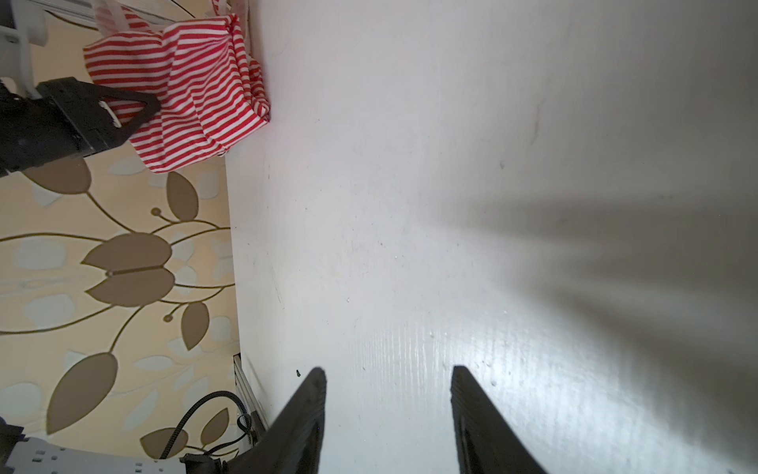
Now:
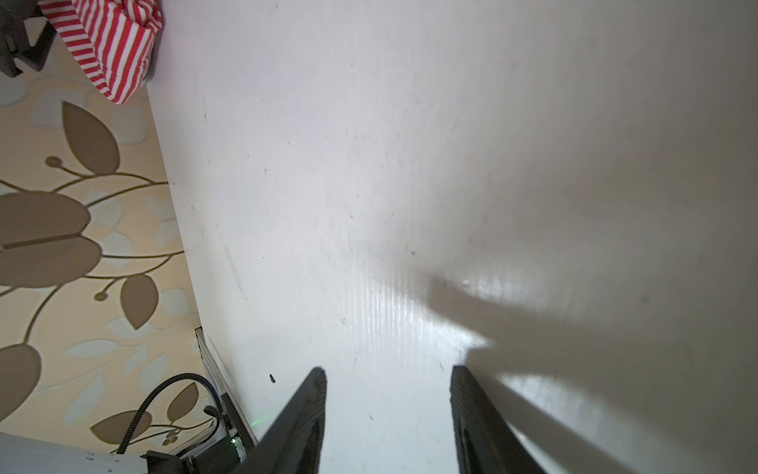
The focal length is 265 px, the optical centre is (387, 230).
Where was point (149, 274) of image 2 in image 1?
[205, 302]
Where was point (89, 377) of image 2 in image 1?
[148, 389]
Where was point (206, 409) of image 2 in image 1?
[237, 428]
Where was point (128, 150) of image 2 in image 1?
[205, 203]
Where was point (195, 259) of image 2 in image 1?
[243, 287]
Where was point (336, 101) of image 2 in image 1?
[345, 170]
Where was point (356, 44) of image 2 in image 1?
[354, 144]
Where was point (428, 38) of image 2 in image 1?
[382, 144]
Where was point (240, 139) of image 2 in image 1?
[291, 191]
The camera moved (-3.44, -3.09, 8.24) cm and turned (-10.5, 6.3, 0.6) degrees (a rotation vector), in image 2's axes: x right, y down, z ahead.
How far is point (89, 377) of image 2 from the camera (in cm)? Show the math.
Same point in image 1: (148, 389)
Lens distortion: small, but non-square pixels can throw off triangulation
Depth by eye ≈ 52.3 cm
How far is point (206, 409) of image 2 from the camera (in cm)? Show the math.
Same point in image 1: (237, 428)
Lens distortion: small, but non-square pixels can throw off triangulation
Depth by eye ≈ 52.6 cm
